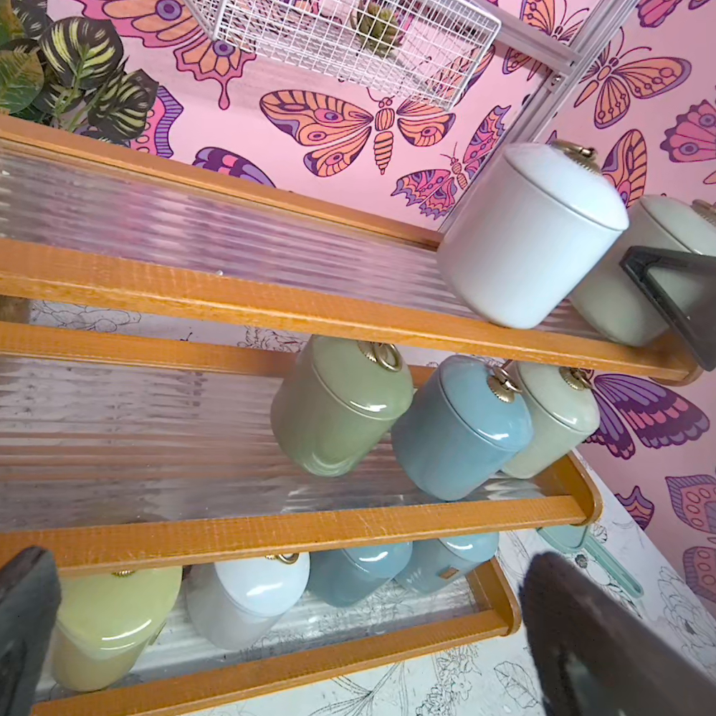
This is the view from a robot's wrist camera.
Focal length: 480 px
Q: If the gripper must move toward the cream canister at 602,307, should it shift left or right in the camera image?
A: right
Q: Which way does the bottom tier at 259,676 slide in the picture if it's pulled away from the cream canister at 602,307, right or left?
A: left
